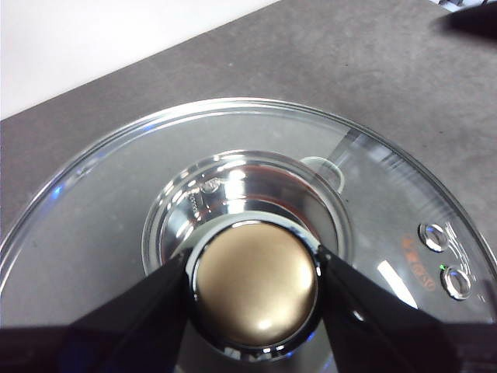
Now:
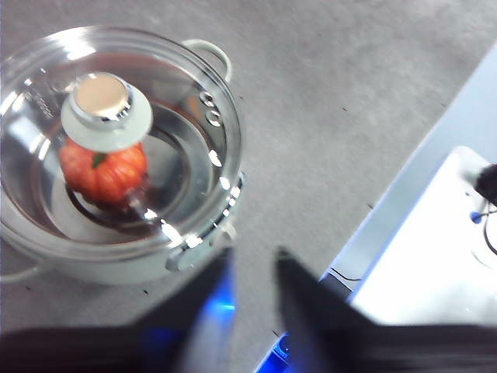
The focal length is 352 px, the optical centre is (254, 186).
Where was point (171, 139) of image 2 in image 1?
hidden
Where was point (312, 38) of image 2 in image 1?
[417, 149]
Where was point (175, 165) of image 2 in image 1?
hidden
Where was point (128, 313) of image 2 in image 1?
out of view
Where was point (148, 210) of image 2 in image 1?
hidden
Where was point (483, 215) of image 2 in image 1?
out of view
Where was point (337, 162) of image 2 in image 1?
hidden
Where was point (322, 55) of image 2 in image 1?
[428, 164]
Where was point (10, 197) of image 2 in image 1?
hidden
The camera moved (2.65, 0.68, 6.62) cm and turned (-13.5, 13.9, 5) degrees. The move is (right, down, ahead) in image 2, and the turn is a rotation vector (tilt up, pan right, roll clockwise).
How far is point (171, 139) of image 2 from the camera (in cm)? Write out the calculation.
Match in image 1: hidden, so can't triangulate
Depth by eye ≈ 46.3 cm
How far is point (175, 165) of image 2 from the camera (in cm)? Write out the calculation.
Match in image 1: hidden, so can't triangulate
Depth by eye ≈ 45.8 cm
